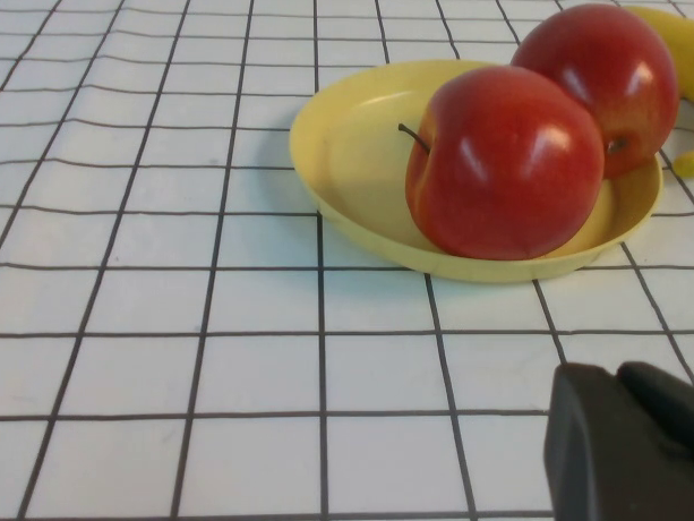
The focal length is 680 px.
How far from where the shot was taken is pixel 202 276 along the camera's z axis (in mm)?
299

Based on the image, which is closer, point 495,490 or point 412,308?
point 495,490

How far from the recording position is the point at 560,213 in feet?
0.872

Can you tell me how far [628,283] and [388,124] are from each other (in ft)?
0.530

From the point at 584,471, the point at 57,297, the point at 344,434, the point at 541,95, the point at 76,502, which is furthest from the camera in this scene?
the point at 57,297

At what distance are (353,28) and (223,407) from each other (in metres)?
0.334

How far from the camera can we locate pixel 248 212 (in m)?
0.333

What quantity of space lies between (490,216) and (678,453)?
0.189 meters

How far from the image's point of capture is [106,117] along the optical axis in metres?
0.395

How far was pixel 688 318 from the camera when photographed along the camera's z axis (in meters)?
0.288

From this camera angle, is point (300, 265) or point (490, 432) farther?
point (300, 265)

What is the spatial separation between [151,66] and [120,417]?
273 mm

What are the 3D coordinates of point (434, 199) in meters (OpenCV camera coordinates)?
(0.035, -0.025, 0.277)

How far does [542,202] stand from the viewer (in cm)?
26.1

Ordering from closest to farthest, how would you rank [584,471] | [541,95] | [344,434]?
[584,471]
[344,434]
[541,95]

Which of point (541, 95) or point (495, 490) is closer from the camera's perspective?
point (495, 490)

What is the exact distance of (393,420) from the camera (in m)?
0.245

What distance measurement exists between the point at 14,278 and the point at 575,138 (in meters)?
0.237

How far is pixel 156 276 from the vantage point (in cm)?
29.8

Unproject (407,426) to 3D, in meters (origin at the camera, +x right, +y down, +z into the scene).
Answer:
(0.021, 0.059, 0.244)

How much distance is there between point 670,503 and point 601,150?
0.226 metres

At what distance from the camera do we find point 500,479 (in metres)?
0.229

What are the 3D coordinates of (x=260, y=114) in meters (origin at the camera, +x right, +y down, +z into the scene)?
(-0.050, -0.085, 0.402)
